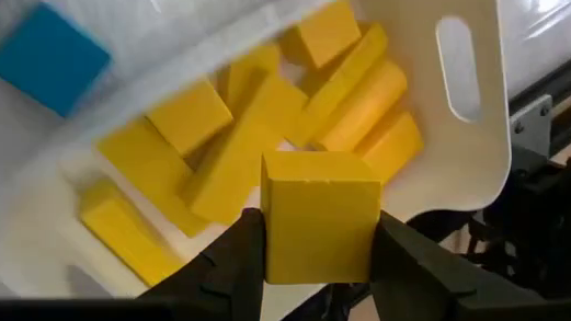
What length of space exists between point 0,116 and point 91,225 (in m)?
0.06

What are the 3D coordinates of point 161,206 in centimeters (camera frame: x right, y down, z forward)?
(-6.1, 2.3, 17.3)

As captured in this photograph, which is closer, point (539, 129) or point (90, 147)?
point (90, 147)

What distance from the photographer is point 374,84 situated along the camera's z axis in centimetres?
19.1

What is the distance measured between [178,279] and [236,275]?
10 mm

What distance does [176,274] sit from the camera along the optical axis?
0.216 feet

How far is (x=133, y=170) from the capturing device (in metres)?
0.16

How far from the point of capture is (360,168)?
0.10m

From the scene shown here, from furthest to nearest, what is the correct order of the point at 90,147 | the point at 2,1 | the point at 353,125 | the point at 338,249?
the point at 353,125, the point at 90,147, the point at 2,1, the point at 338,249

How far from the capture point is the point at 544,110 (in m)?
0.29

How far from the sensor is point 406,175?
0.22 m

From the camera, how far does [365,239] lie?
0.09m

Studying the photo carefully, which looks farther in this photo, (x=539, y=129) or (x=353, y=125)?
(x=539, y=129)

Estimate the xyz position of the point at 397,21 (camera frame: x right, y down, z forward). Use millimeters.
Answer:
(56, -70, 179)

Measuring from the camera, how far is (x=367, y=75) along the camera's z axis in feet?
0.62

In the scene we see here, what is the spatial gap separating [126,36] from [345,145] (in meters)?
0.12

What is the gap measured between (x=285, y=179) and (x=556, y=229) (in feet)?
0.73

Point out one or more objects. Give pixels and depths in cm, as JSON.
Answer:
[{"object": "yellow cube", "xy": [319, 228], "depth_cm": 9.3}]
